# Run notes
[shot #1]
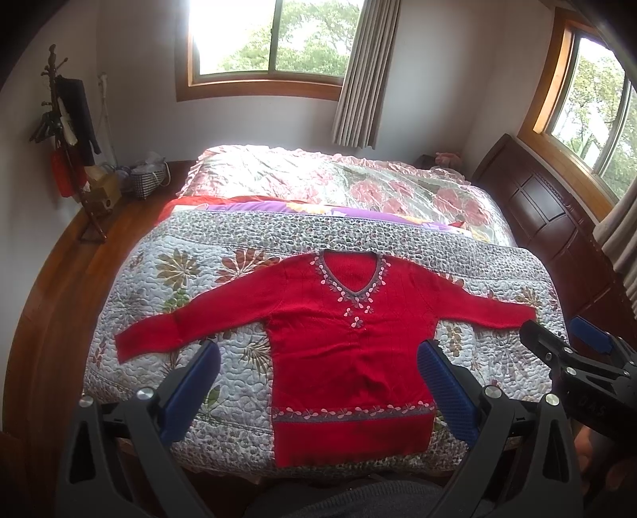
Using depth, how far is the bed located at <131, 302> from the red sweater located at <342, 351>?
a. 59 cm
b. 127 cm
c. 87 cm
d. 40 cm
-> a
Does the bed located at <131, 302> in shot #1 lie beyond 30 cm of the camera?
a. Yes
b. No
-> a
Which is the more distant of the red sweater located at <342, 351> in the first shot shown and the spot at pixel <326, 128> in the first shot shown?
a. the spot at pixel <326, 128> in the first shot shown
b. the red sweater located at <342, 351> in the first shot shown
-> a
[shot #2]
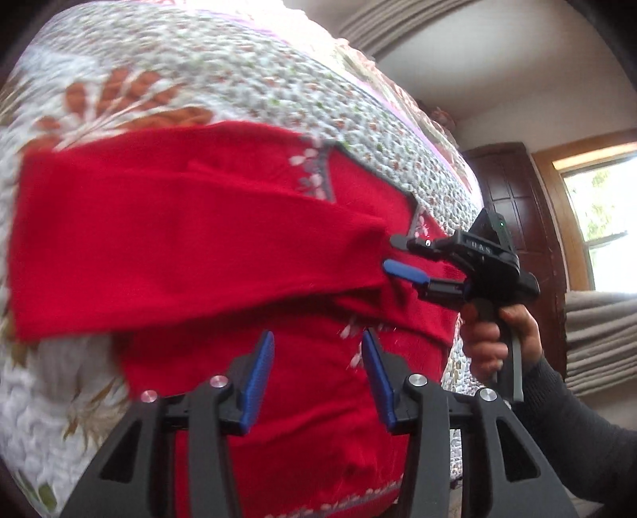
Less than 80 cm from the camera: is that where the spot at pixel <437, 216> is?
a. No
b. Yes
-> b
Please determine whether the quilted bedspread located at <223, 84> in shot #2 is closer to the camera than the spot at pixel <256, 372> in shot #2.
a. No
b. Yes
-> a
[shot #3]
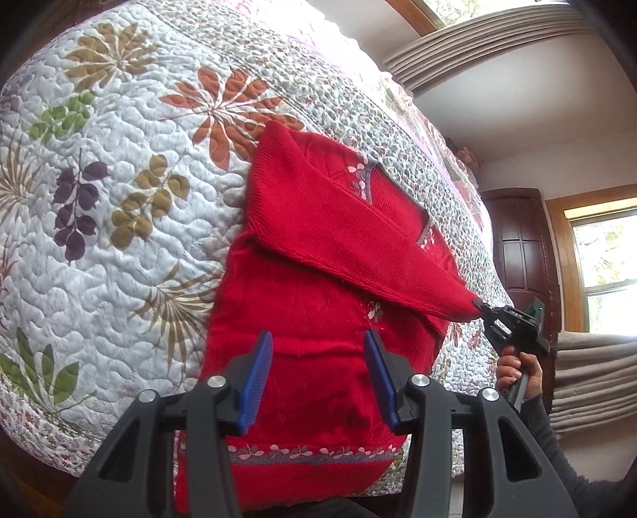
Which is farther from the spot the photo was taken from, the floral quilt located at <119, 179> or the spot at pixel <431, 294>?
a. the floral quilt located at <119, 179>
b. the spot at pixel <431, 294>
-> b
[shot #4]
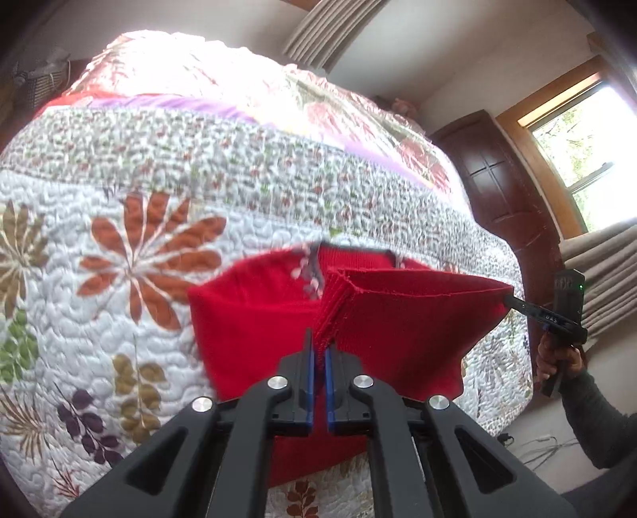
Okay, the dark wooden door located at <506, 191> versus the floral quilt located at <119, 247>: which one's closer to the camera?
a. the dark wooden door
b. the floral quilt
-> b
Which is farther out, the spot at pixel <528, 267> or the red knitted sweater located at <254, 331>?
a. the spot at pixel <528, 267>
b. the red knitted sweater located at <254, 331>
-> a
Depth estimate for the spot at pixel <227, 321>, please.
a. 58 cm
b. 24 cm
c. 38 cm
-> b
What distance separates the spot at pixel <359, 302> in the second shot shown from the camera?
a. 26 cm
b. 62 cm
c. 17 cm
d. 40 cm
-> a
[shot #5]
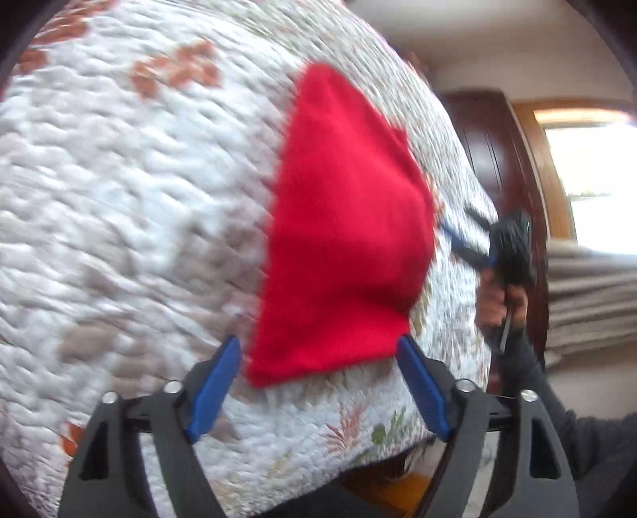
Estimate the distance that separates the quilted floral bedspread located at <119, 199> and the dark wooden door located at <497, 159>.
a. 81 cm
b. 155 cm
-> b
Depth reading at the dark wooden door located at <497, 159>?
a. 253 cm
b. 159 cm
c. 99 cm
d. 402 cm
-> c
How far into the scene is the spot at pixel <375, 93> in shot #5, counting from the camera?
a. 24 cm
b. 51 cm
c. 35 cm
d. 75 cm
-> a
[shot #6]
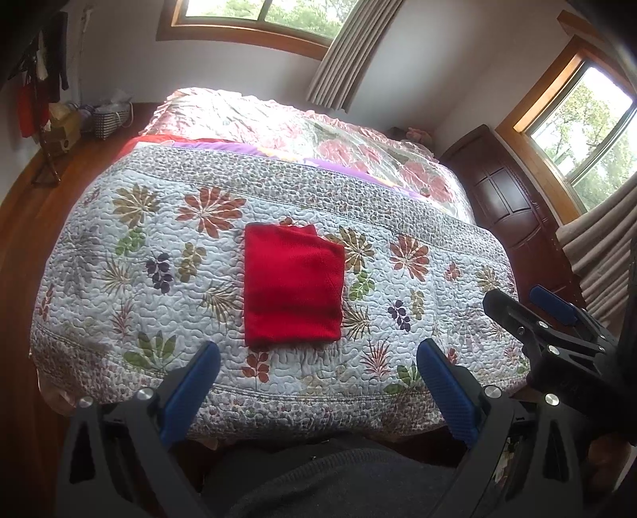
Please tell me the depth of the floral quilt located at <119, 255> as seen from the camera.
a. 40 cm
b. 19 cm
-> a
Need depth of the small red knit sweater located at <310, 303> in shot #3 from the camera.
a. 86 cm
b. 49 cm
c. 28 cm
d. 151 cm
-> c
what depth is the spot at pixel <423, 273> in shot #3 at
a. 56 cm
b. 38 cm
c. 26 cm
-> b
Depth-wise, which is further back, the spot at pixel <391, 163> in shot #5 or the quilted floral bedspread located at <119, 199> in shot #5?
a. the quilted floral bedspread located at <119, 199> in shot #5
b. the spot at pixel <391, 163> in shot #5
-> b
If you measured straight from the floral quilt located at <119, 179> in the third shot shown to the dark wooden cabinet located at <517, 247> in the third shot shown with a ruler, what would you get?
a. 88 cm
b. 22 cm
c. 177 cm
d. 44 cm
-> c
